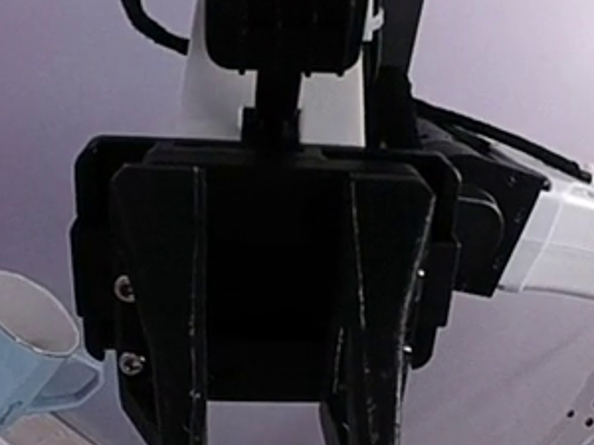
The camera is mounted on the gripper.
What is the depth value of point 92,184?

about 17 cm

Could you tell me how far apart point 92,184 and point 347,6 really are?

about 8 cm

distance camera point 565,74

about 59 cm

